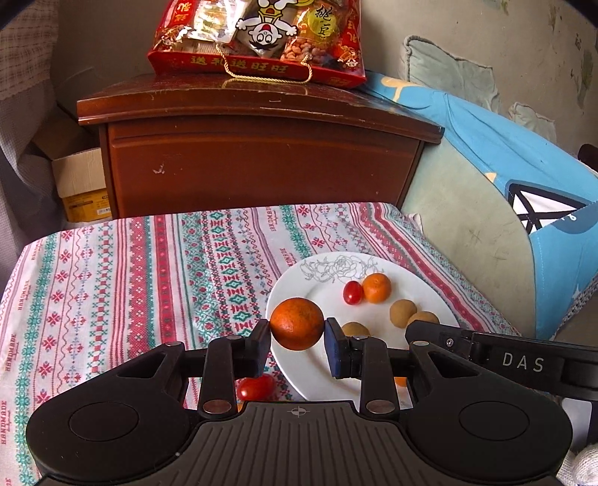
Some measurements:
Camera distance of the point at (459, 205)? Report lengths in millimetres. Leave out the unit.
358
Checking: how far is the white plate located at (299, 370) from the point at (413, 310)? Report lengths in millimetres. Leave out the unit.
129
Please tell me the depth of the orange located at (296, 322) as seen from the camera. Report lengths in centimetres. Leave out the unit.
14
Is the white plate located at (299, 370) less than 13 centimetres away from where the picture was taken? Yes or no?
No
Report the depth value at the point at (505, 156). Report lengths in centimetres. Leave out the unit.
27
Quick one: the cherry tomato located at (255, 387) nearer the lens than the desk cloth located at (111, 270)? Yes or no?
Yes
